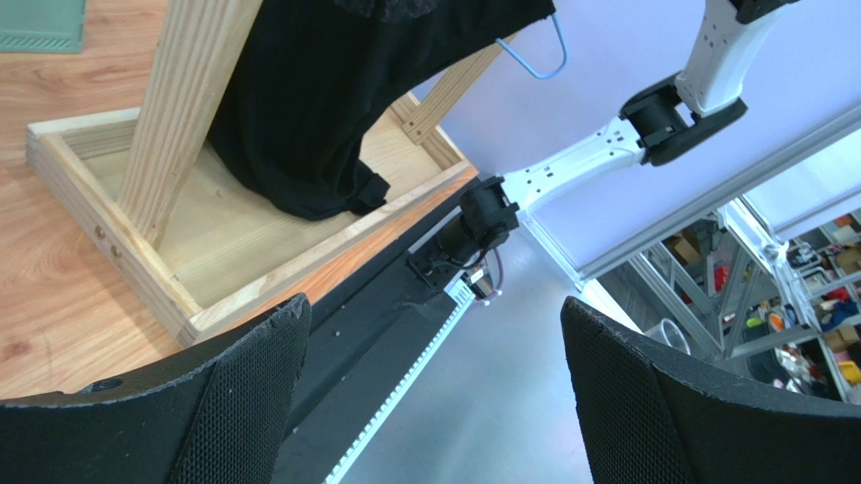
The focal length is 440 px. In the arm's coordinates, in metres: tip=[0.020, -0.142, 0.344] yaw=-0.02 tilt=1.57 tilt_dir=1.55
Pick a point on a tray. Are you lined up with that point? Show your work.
Tray: pixel (134, 268)
Spot straight below the gripper: (195, 477)
Error right in the picture: about -0.111 m
Error up in the picture: about 0.149 m
Picture right, in the arm's axes = (cos(yaw), sin(yaw)) = (cos(-0.02), sin(-0.02)) = (1.000, -0.020)
Picture up, in the arm's axes = (-sin(yaw), cos(yaw)) = (0.020, 1.000)
Move = error right * picture right + error up * picture up = -0.111 * (1.000, -0.020) + 0.149 * (0.020, 1.000) = (-0.108, 0.151) m
New position = tip + move = (0.020, -0.142) + (-0.108, 0.151) = (-0.088, 0.009) m
Length of the move = sqrt((-0.108)^2 + 0.151^2) = 0.186 m
Lined up (within 0.02 m)? 0.186 >= 0.02, so no
